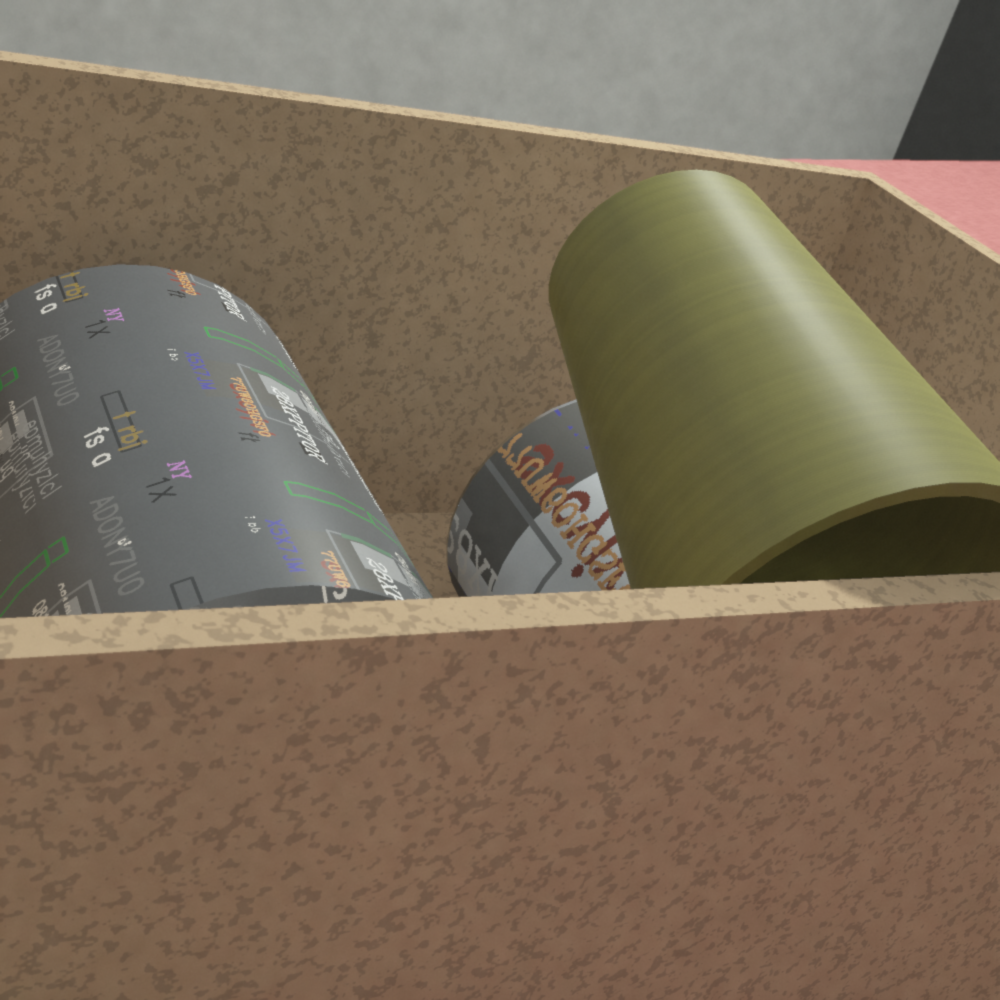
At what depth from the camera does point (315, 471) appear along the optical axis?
249mm

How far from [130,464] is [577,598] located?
0.324 feet

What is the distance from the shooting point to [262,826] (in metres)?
0.165

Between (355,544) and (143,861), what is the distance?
81 millimetres

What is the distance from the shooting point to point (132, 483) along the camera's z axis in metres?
0.232

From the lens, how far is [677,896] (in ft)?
0.698

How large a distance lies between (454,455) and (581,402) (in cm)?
14.7

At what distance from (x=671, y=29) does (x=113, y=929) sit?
291.6cm

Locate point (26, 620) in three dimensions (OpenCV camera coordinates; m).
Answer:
(-0.049, 0.012, 0.142)

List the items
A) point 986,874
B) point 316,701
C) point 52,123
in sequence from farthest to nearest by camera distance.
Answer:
point 52,123
point 986,874
point 316,701

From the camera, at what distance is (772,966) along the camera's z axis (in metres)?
0.239

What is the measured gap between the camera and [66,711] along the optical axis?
143mm

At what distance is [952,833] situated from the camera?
0.238 meters

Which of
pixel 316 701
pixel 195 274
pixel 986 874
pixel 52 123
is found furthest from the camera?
pixel 195 274

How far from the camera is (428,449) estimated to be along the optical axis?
15.53 inches

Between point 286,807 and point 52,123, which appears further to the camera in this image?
point 52,123

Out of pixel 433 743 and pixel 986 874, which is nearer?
pixel 433 743

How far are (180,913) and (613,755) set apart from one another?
0.195ft

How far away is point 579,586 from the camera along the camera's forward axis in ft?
0.958

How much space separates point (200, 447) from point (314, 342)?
12.3 cm

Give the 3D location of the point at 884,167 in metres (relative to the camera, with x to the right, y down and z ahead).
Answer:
(0.270, -0.233, 0.965)

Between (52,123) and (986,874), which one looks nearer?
(986,874)

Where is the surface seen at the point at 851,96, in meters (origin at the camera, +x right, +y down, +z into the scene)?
(0.769, -0.882, 3.011)
